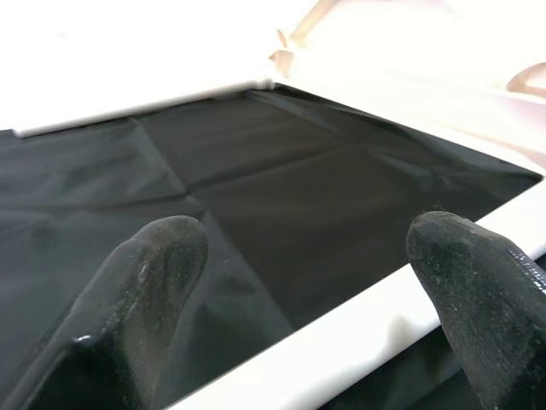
From the camera, how far is pixel (71,146)? Answer: 42.6 centimeters.
Estimate the distance that separates pixel (173,179) and pixel (67,247). Answer: 11.2 centimeters.
I want to know how far pixel (70,43) is from the camera. Answer: 50.1 centimeters.
Please compute the straight-line distance between pixel (197,171) and pixel (71,146). Answer: 20.4 centimeters.
Would you say pixel (422,184) is behind pixel (149,145), depth-wise, from the camera's view? Answer yes or no. Answer: No.
